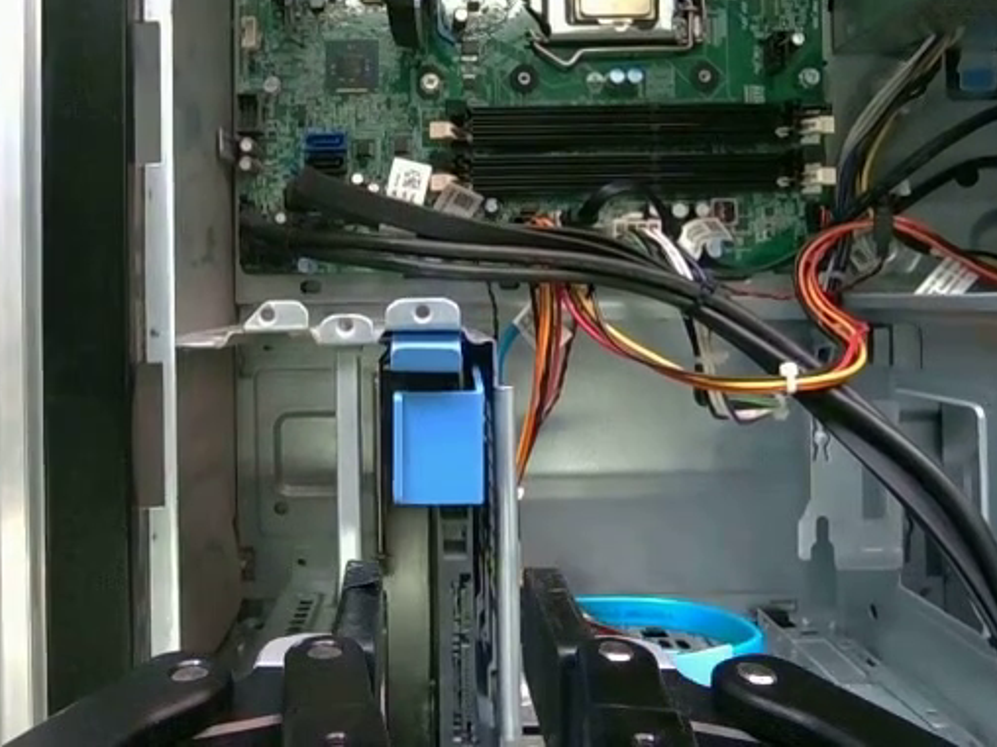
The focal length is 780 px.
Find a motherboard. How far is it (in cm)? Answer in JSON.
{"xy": [513, 10], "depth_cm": 32.4}
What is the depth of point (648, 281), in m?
0.259
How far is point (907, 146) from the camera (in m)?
0.324
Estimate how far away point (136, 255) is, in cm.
16.9
